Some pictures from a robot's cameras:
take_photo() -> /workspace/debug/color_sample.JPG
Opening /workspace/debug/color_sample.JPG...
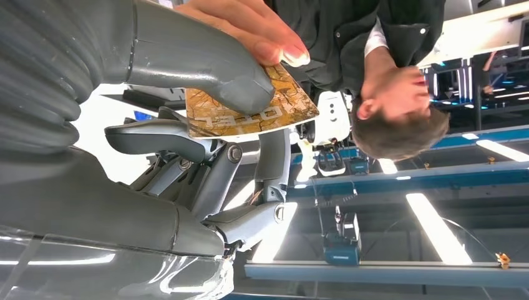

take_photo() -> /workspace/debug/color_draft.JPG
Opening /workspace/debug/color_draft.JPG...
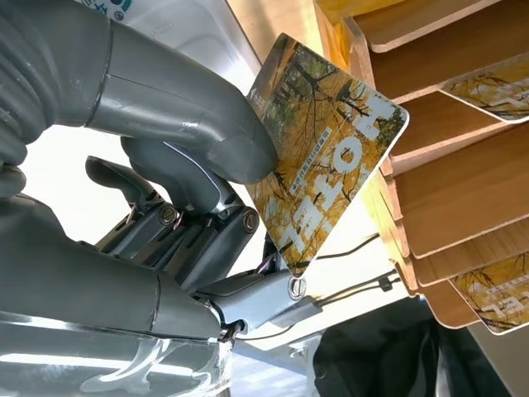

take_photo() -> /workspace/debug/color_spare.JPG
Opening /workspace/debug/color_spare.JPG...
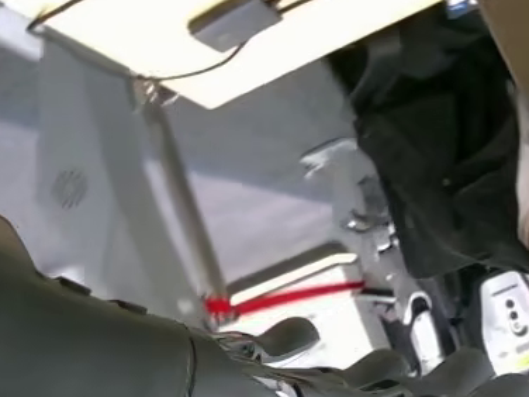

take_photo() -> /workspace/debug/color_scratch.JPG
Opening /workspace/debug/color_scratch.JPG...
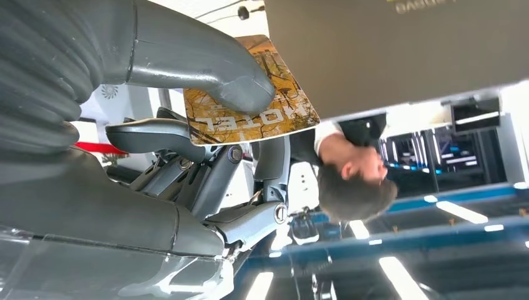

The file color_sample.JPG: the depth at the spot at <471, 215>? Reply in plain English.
About 3.04 meters.

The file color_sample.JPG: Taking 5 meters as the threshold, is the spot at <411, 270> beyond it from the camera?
No.

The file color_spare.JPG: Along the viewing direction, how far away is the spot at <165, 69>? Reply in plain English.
Roughly 0.62 meters from the viewpoint.

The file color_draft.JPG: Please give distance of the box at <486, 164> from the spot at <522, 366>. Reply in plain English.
approx 0.21 meters

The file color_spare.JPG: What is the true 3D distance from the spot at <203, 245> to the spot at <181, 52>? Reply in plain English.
Looks like 1.60 meters.

